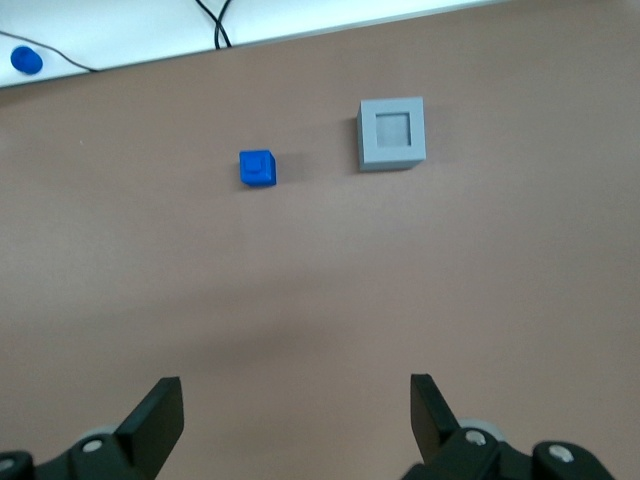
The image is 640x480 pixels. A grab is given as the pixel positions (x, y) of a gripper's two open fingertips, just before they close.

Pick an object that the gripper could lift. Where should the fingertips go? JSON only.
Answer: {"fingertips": [[237, 170], [279, 167]]}

